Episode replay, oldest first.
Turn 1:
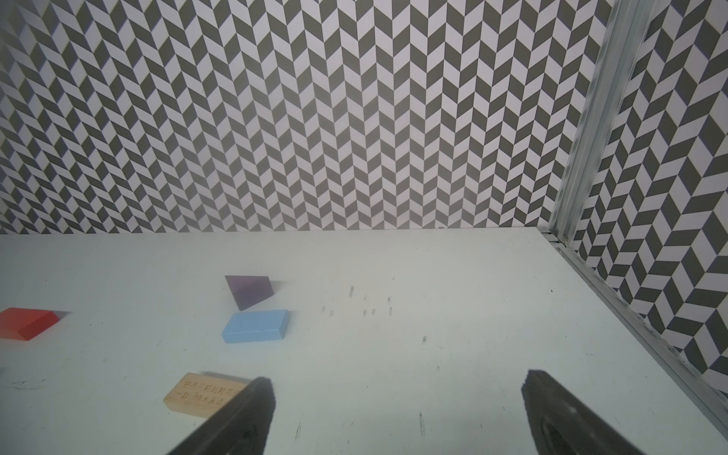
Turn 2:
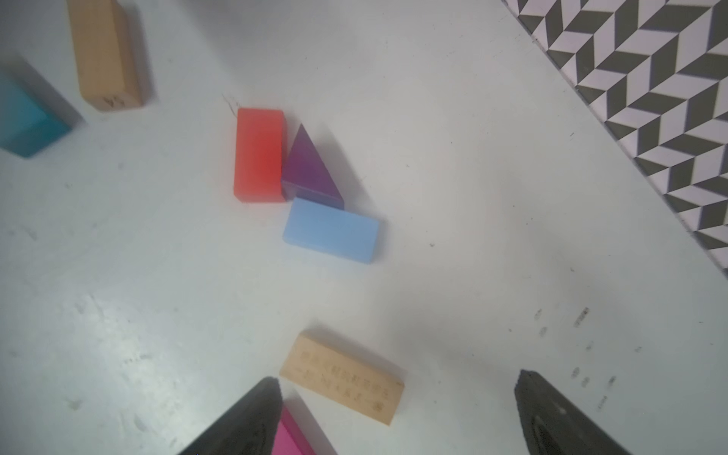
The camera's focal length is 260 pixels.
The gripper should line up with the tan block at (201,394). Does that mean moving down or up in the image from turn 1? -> Down.
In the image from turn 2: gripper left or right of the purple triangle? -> Right.
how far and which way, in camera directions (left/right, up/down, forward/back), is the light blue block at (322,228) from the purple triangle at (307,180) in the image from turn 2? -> 0.4 inches to the right, 1.1 inches down, 0.2 inches forward.
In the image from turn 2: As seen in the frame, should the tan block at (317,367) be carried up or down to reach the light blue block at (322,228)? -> Up.
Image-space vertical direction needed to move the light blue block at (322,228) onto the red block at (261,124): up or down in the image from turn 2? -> Up.
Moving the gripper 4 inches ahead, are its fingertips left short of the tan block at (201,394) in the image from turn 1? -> No.
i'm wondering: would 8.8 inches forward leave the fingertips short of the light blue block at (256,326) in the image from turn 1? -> No.
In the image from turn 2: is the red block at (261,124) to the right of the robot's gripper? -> No.
